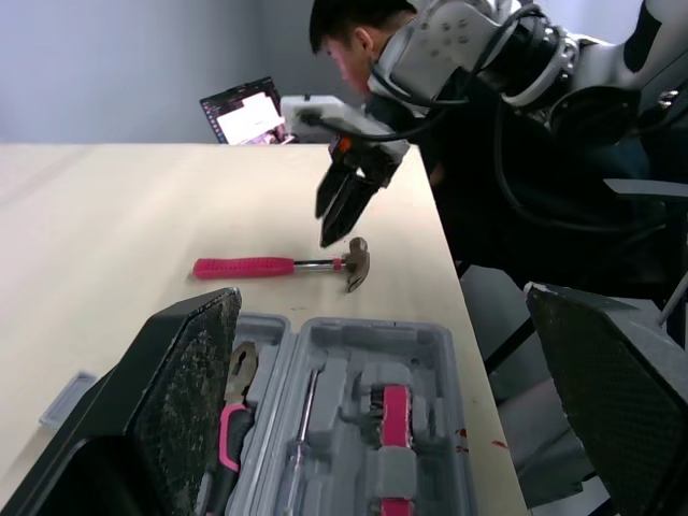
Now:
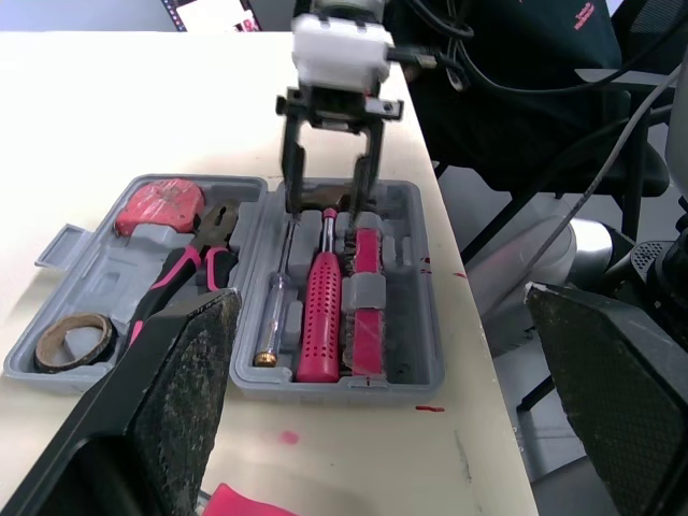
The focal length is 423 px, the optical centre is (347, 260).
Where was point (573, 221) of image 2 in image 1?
hidden
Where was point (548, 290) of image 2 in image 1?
on the gripper
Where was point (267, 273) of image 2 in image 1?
[284, 441]
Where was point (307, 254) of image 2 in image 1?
[330, 416]
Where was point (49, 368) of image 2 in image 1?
out of view
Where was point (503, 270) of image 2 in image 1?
[544, 410]
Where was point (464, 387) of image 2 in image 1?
out of view
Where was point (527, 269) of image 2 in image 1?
hidden
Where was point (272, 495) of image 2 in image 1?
out of view
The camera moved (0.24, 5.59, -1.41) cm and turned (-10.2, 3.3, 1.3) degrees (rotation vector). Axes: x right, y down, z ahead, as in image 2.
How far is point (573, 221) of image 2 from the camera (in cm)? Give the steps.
Match in image 1: hidden, so can't triangulate
Depth by eye ≈ 41.4 cm
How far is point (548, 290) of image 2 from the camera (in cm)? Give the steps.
Match in image 1: it moves with the camera, so can't triangulate
Depth by eye ≈ 9.4 cm
